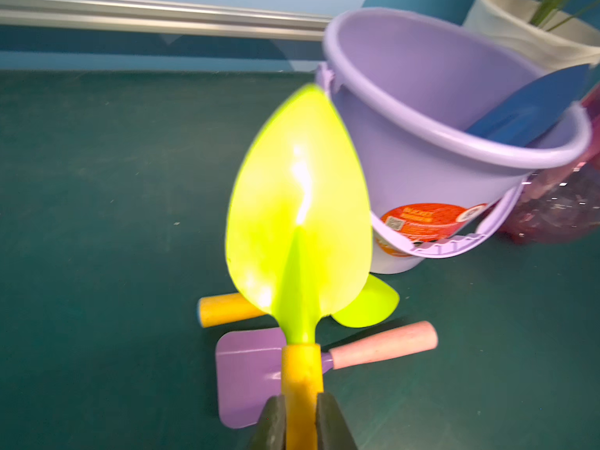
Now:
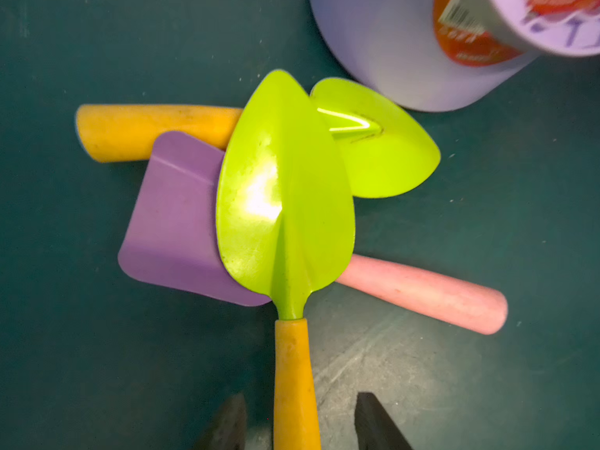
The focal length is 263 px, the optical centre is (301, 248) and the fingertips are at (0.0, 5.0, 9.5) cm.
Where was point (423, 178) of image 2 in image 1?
[391, 312]
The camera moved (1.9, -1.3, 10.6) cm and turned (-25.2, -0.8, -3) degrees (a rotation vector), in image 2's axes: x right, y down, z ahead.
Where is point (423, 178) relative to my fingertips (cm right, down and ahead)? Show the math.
In image 1: (391, 312)
Lens distortion: small
Corrected for the turn = (391, 312) rotated by (25.2, 0.8, 3) degrees = (394, 199)
Shift in x = 394 - 423 = -29 px
Pixels from centre = 394 - 301 = 93 px
Depth = (focal length * move right - pixels from centre * move ahead) / shift = (263 * 1.9 - 93 * 10.6) / (-29) = (499.7 - 985.8) / (-29) = -486.1 / (-29) = 16.8 cm
Right of the camera: about 7.9 cm
Down from the camera: about -4.2 cm
From the fingertips = (right, down, depth) - fingertips = (7.9, -4.2, 16.8) - (0.0, 5.0, 9.5) = (7.9, -9.2, 7.3) cm
Between the fingers? no
